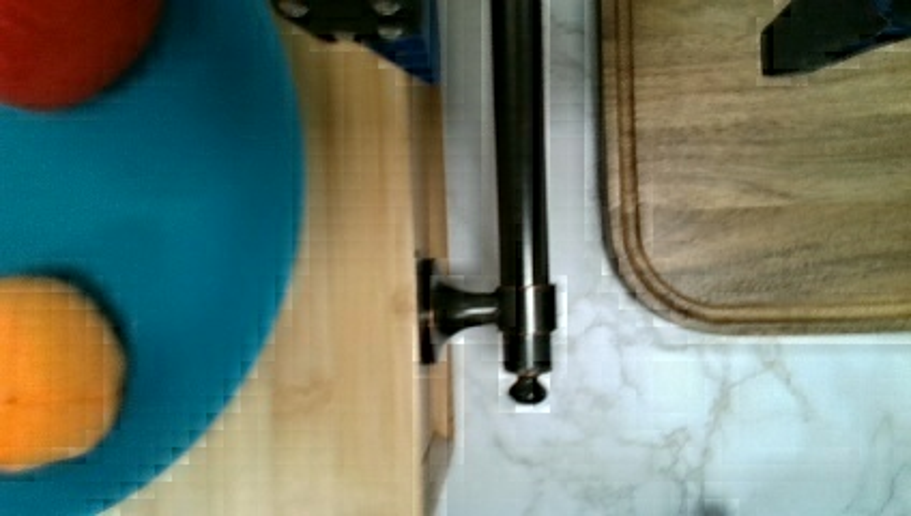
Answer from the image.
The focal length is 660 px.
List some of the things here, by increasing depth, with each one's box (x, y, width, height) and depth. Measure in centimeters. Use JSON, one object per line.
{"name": "red fruit", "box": [0, 0, 163, 110], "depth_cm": 18.5}
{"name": "orange fruit", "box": [0, 277, 127, 196], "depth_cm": 19.6}
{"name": "blue plate", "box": [0, 0, 303, 516], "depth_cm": 22.8}
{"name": "dark metal bar handle", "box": [490, 0, 66, 404], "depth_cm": 26.5}
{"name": "wooden cutting board", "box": [602, 0, 309, 333], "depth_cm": 33.1}

